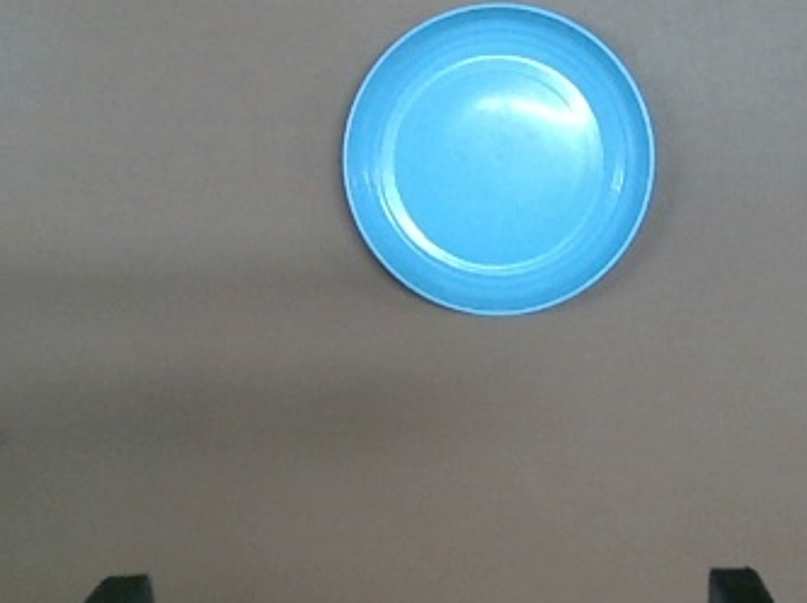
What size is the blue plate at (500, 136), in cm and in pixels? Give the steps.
Real span ≈ 19.6 cm
Edges: (345, 159), (653, 159)
Span in pixels = 653 - 345 = 308 px
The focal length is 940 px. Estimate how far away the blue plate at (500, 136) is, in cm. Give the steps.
Distance = focal length * real span / span in pixels = 940 * 19.6 / 308 = 59.8 cm
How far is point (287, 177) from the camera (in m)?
0.619
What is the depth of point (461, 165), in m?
0.613
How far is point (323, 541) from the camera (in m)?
0.647
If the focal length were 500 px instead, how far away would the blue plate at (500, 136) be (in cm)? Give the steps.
Distance = focal length * real span / span in pixels = 500 * 19.6 / 308 = 31.8 cm
